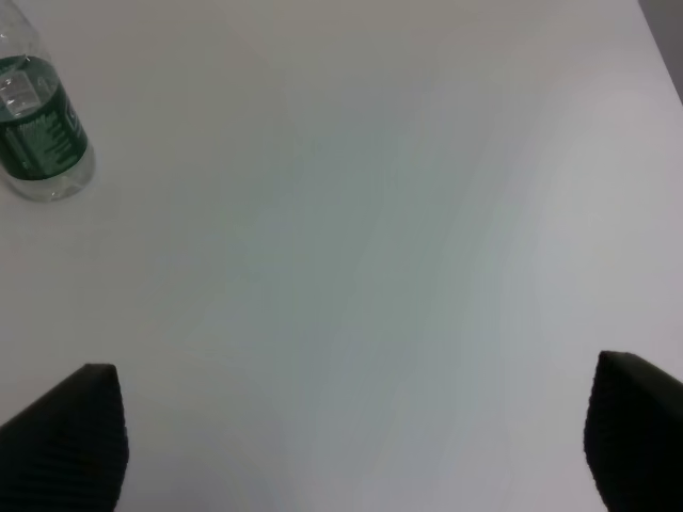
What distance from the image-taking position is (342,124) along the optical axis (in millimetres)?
456

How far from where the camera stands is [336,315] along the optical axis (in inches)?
14.63

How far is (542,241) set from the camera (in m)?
0.410

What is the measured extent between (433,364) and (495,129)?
19.5cm

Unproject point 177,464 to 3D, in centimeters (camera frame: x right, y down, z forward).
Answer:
(-8.0, 10.1, 32.0)

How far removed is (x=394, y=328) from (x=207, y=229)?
0.130 metres

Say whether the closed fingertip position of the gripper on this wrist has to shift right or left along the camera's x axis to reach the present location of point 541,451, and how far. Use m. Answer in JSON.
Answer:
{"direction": "right", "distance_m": 0.099}

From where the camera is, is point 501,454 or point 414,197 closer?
point 501,454

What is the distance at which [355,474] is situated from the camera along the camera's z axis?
321mm

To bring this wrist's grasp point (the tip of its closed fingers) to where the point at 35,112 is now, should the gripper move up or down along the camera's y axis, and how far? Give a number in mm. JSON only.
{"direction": "up", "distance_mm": 106}

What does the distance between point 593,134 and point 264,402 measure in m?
0.305

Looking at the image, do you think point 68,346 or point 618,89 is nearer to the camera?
point 68,346

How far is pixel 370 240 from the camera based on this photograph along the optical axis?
1.322ft

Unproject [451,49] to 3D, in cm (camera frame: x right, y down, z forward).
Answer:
(8.9, -16.6, 51.1)

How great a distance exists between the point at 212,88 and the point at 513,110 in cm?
22.1

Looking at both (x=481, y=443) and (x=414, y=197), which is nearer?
(x=481, y=443)

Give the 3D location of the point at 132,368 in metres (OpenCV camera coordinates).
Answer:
(-0.110, 0.058, 0.346)

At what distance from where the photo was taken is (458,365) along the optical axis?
1.175 ft

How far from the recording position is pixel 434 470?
0.324 metres

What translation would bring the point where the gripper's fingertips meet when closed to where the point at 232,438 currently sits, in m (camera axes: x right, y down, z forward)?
(-0.059, 0.060, 0.209)

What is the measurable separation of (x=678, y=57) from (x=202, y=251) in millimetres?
436

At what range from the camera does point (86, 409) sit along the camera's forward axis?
0.341ft

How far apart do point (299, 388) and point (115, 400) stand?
0.233 m

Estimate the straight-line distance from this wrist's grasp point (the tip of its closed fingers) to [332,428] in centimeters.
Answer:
22.2

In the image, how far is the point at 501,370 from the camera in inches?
14.08
